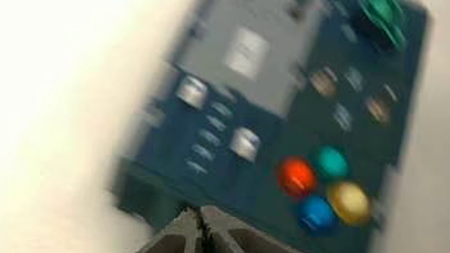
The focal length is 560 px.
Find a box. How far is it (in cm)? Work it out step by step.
Location: (262, 84)
Edge pixels: (171, 56), (407, 120)
Size in pixels = √((407 - 171)² + (120 - 56)²) = 245 px
True size ≈ 22.7 cm
Depth = focal length · true size / size in pixels = 560 · 22.7 / 245 = 51.9 cm
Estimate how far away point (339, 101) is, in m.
0.51
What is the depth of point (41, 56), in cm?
57.2
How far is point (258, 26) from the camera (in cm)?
52.9
